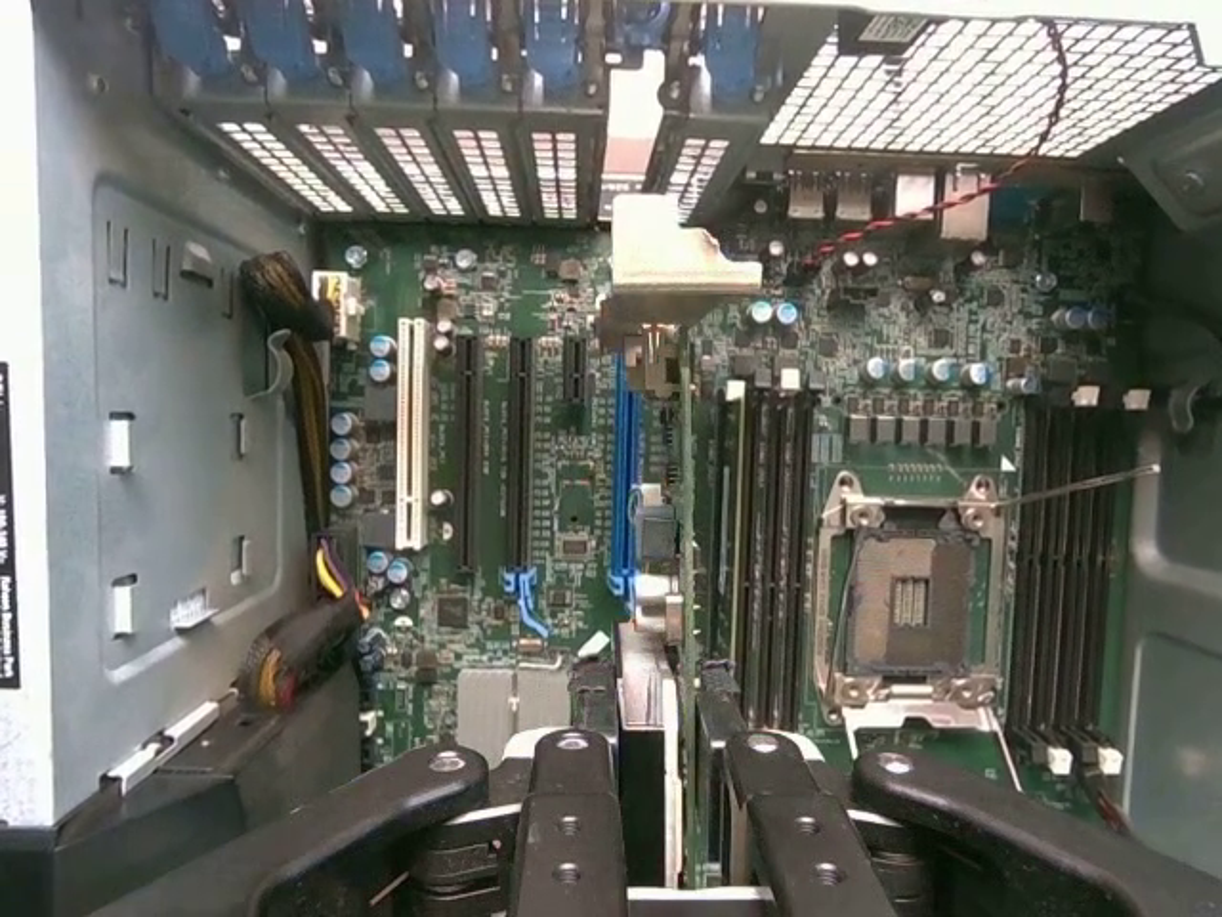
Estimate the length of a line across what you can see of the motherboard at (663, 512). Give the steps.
Real span ≈ 32.0 cm
Endpoints: (331, 520), (1126, 501)
Span in the image = sqrt((1126 - 331)^2 + (520 - 501)^2) = 795 px
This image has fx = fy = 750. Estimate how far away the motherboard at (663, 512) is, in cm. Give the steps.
Depth = focal length * real span / span in the image = 750 * 32.0 / 795 = 30.2 cm
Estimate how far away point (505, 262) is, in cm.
28.9
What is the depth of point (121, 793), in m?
0.167
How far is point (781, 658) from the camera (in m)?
0.299
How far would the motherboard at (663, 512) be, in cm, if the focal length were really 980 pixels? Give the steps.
Depth = focal length * real span / span in the image = 980 * 32.0 / 795 = 39.4 cm
